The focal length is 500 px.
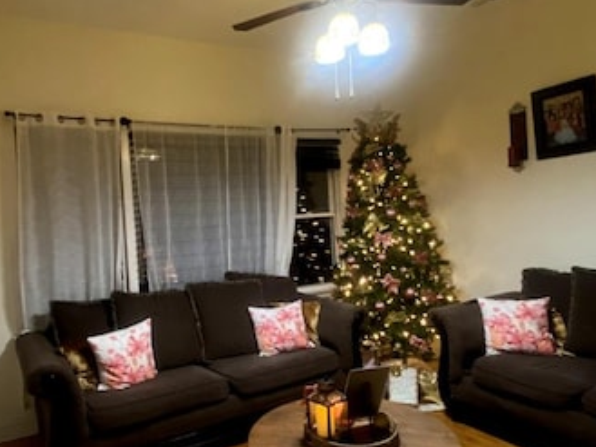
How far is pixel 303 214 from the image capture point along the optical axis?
4465 mm

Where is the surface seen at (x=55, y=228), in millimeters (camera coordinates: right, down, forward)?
(-1606, 34, 3122)

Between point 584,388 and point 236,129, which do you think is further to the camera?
point 236,129

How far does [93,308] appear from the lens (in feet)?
9.83

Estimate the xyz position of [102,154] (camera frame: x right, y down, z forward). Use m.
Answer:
(-1.36, -0.48, 3.31)

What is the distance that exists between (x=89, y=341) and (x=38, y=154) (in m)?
1.28

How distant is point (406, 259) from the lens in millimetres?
4111

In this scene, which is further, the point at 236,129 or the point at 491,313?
the point at 236,129

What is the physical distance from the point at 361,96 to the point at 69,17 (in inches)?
102

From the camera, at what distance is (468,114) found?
416 centimetres

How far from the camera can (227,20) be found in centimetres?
343

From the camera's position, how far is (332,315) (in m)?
3.48

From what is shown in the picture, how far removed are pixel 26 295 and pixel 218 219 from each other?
1431mm

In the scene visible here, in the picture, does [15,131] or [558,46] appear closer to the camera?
[15,131]

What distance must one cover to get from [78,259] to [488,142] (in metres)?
3.17

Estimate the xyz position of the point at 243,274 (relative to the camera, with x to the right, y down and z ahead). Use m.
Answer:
(-0.44, 0.39, 3.80)

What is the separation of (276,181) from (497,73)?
186 cm

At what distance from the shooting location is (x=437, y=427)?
2175 mm

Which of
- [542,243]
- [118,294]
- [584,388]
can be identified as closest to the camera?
[584,388]

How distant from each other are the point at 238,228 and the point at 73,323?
1427 mm

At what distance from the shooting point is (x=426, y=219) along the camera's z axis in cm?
435

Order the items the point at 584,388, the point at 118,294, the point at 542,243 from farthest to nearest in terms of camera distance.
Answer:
the point at 542,243, the point at 118,294, the point at 584,388

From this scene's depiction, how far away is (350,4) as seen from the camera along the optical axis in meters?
2.40
